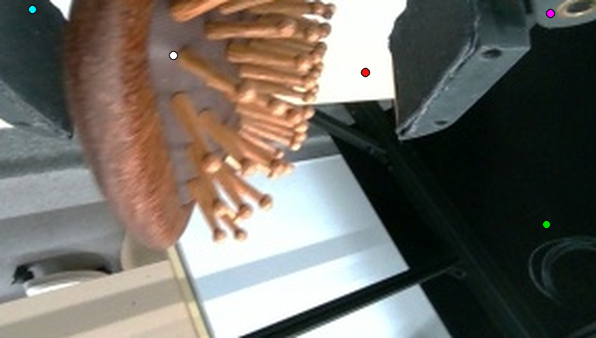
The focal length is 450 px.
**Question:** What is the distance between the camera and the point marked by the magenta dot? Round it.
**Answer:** 0.07 metres

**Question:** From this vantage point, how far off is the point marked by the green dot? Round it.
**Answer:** 1.31 metres

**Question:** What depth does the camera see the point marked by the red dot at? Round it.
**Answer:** 0.47 metres

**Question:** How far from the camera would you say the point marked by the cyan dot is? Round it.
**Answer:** 0.08 metres

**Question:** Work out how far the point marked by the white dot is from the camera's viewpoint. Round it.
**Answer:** 0.06 metres

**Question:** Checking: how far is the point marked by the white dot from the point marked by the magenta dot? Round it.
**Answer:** 0.06 metres

